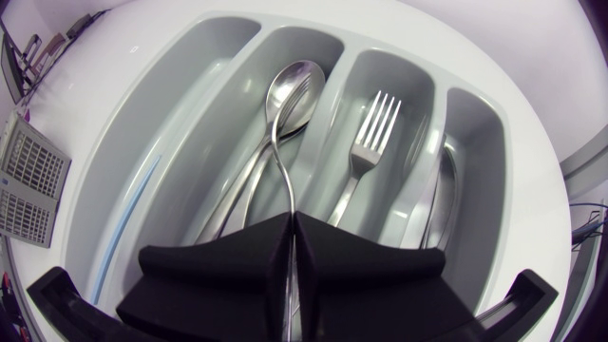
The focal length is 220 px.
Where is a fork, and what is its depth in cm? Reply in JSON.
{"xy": [368, 146], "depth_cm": 15.1}
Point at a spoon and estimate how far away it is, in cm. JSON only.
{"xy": [300, 70], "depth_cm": 15.6}
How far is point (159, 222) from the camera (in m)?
0.106
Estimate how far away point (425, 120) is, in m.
0.114
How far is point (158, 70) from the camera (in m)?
0.145
